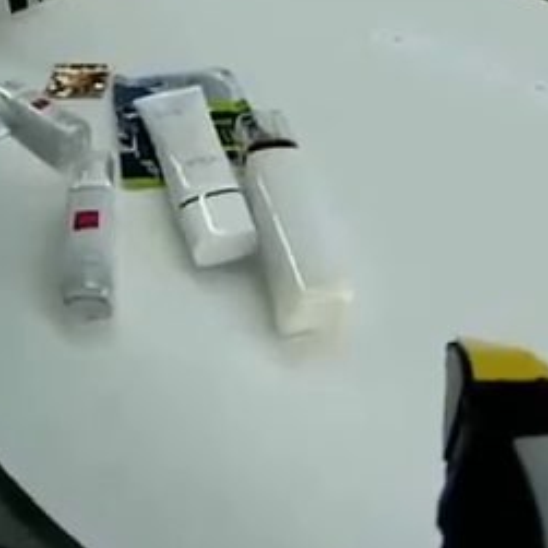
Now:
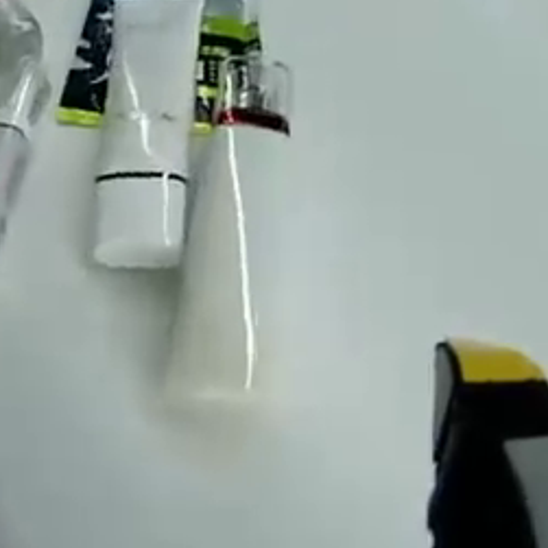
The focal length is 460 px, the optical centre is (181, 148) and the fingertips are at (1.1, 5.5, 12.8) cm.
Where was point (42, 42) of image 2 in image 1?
[90, 138]
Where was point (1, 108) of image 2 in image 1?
[83, 179]
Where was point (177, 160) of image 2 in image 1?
[231, 183]
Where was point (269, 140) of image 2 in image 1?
[288, 154]
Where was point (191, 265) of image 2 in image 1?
[266, 246]
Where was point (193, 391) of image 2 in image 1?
[298, 325]
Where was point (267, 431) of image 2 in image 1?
[358, 341]
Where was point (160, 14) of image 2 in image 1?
[175, 104]
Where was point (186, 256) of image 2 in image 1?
[261, 241]
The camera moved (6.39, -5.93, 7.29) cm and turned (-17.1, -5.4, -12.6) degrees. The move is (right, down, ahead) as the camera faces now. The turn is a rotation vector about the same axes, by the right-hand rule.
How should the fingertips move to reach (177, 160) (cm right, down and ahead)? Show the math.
In image 1: (231, 183)
Lens distortion: small
Without the rotation = (231, 183) rotated by (17.1, 5.4, 12.6) degrees = (283, 60)
Disparity in x = 283 - 177 = 106 px
Pixels from centre = 283 - 181 = 102 px
Depth = (focal length * move right - pixels from centre * move ahead) / disparity = (460 * 6.39 - 102 * 7.29) / 106 = (2939.4 - 743.58) / 106 = 2195.82 / 106 = 20.7 cm
Right of the camera = (x - centre x) * depth / focal length = (177 - 181) * 20.7 / 460 = -0.2 cm
Down from the camera = (y - centre y) * depth / focal length = (160 - 148) * 20.7 / 460 = 0.5 cm
From the fingertips = (right, down, depth) - fingertips = (-0.2, 0.5, 20.7) - (1.1, 5.5, 12.8) = (-1.3, -5.0, 7.9) cm
Between the fingers? no
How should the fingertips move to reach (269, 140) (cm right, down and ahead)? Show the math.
In image 1: (288, 154)
Lens distortion: small
Without the rotation = (288, 154) rotated by (17.1, 5.4, 12.6) degrees = (351, 43)
Disparity in y = 43 - 140 = -97 px
Pixels from centre = 43 - 148 = -105 px
Depth = (focal length * move down - pixels from centre * move ahead) / disparity = (460 * (-5.93) - (-105) * 7.29) / (-97) = (-2727.8 - (-765.45)) / (-97) = -1962.35 / (-97) = 20.2 cm
Right of the camera = (x - centre x) * depth / focal length = (269 - 181) * 20.2 / 460 = 3.9 cm
Down from the camera = (y - centre y) * depth / focal length = (140 - 148) * 20.2 / 460 = -0.4 cm
From the fingertips = (right, down, depth) - fingertips = (3.9, -0.4, 20.2) - (1.1, 5.5, 12.8) = (2.8, -5.9, 7.4) cm
Between the fingers? no
